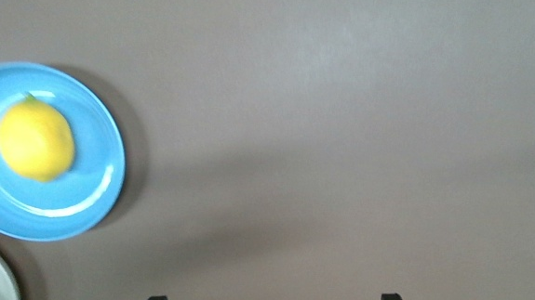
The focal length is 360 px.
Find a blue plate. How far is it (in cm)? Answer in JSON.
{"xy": [52, 211], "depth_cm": 42.3}
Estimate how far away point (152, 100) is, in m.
0.414
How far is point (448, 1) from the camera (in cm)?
40.6
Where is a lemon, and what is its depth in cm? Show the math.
Pixel: (35, 135)
Edges: (10, 167), (62, 115)
Size in the image = √((62 − 10)² + (167 − 115)²) = 74 px
True size ≈ 7.1 cm
Distance from the camera = focal length × true size ÷ size in the image = 360 × 7.1 ÷ 74 = 34.5 cm
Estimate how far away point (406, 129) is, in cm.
43.1
